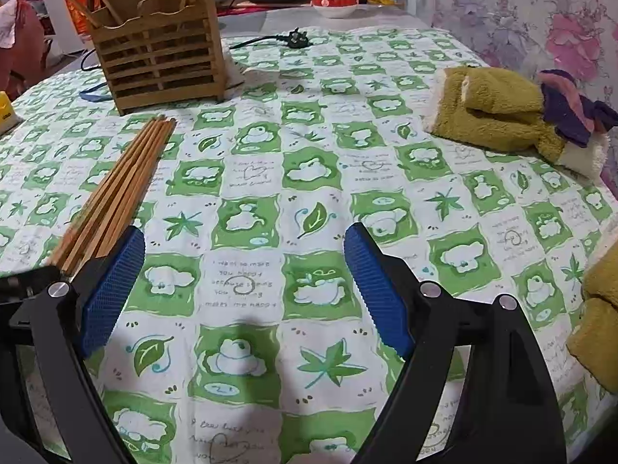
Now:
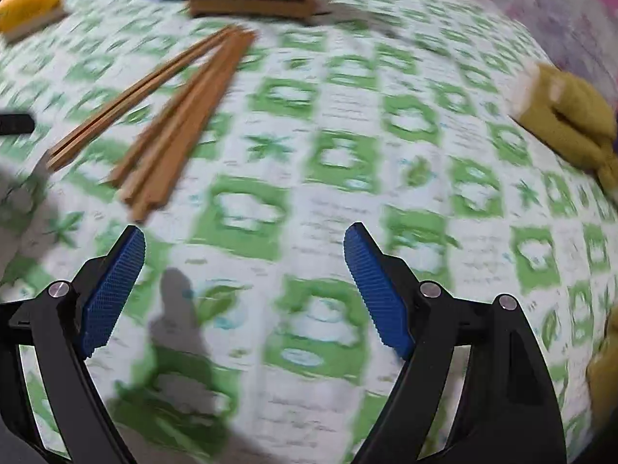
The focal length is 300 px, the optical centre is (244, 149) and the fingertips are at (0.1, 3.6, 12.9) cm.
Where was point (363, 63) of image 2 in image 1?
[268, 128]
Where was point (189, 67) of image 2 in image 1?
[120, 164]
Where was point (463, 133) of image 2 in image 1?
[368, 166]
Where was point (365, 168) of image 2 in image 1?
[266, 225]
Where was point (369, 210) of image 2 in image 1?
[272, 262]
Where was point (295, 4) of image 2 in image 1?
[206, 85]
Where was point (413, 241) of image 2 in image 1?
[314, 281]
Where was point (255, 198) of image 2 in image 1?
[173, 268]
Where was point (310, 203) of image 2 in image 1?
[218, 265]
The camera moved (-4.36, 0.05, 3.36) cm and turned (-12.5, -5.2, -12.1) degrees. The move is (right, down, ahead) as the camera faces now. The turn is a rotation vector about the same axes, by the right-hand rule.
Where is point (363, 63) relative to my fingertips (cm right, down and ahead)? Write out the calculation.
Same point in image 1: (268, 128)
Lens distortion: too large to triangulate
Estimated depth ≈ 23.4 cm
Right of the camera ≈ 10.1 cm
Down from the camera ≈ -7.3 cm
From the fingertips = (right, down, depth) - fingertips = (10.1, -7.3, 23.4) - (0.1, 3.6, 12.9) = (10.0, -10.9, 10.5) cm
Would closing now pinch that exact spot? no
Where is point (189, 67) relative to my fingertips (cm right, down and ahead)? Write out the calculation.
Same point in image 1: (120, 164)
Lens distortion: too large to triangulate
Estimated depth ≈ 24.3 cm
Right of the camera ≈ -4.7 cm
Down from the camera ≈ -6.9 cm
From the fingertips = (right, down, depth) - fingertips = (-4.7, -6.9, 24.3) - (0.1, 3.6, 12.9) = (-4.8, -10.5, 11.4) cm
Would closing now pinch that exact spot? no
